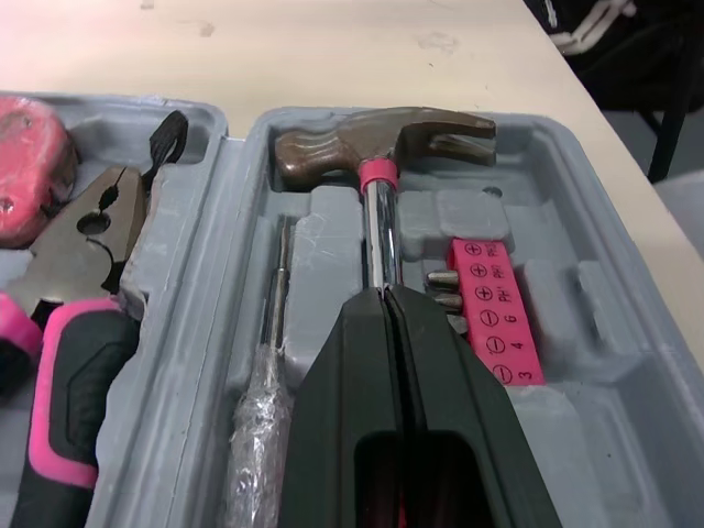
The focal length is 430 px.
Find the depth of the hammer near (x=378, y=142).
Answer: 0.141 metres.
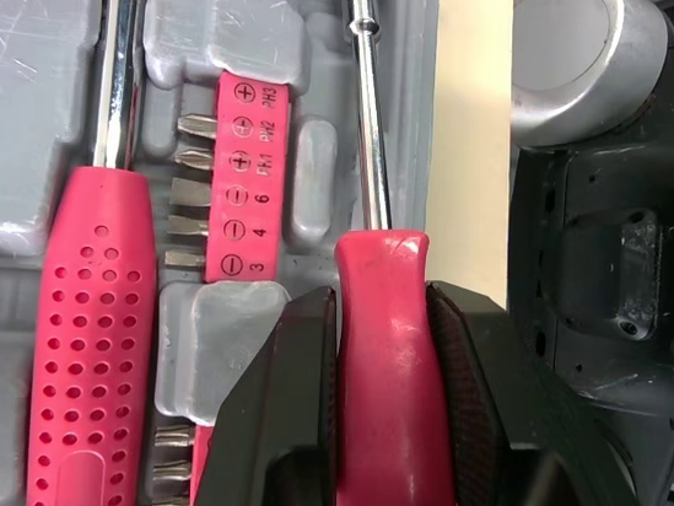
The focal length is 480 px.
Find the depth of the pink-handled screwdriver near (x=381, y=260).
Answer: 0.091 metres.
